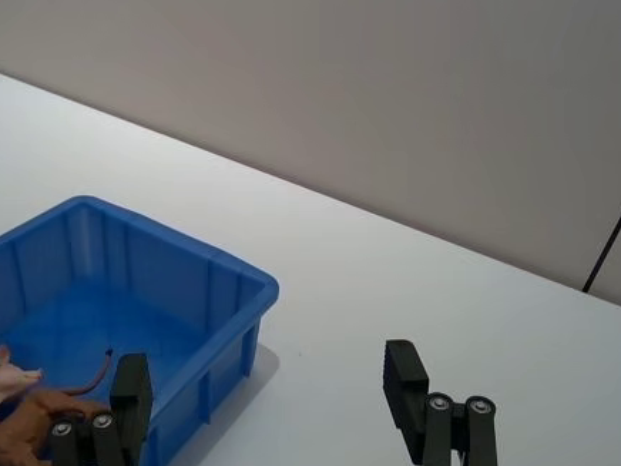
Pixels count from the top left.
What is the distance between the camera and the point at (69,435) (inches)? 5.4 in.
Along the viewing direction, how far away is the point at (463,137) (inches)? 20.5 in.
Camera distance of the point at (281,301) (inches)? 17.8 in.
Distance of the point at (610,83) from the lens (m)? 0.449 m.
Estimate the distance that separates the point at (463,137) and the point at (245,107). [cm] 23.5 cm.
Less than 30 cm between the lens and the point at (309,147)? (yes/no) No.
